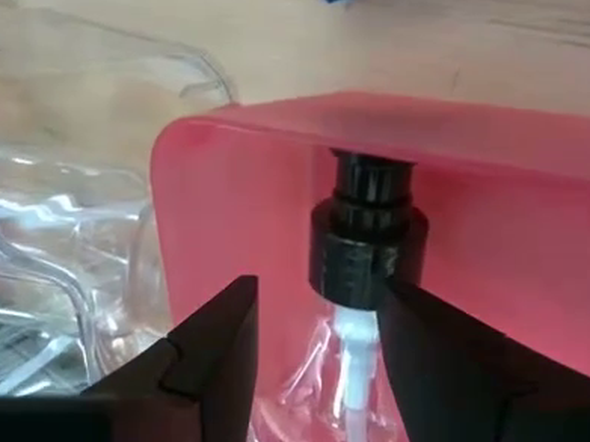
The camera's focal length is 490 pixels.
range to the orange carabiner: can't see any orange carabiner
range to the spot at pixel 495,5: 0.125 m
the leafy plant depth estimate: leafy plant not found
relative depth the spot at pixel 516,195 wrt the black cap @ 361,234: 0.031 m
